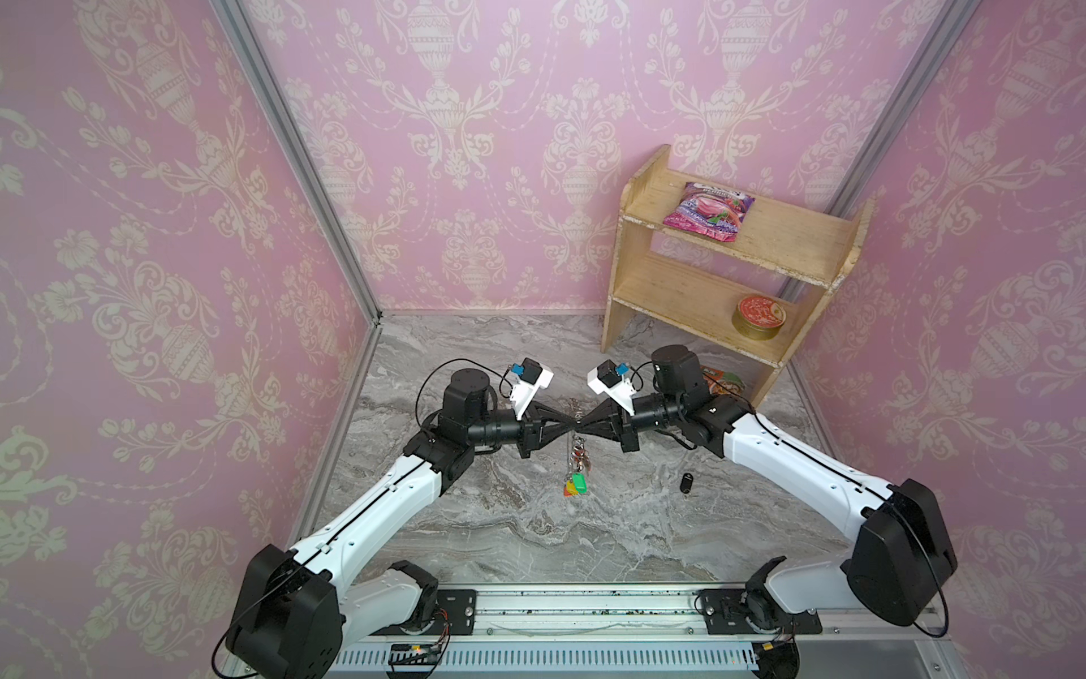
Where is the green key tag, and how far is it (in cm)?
(580, 485), 72.9 cm
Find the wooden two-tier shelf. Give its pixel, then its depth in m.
(820, 243), 0.750 m
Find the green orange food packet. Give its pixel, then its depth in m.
(723, 382), 1.054 m
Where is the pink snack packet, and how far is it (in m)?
(716, 213), 0.759 m
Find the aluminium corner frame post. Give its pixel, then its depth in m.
(296, 137), 0.866 m
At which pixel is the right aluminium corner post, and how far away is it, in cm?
(852, 188), 93.4 cm
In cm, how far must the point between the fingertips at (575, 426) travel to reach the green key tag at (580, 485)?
10.2
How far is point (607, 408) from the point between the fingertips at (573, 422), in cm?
7.0
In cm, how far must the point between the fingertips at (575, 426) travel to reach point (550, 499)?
24.5
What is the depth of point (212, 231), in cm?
70.5
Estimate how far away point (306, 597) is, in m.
0.394
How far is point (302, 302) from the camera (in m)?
0.934
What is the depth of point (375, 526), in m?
0.475
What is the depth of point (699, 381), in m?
0.631
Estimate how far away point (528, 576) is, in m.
0.787
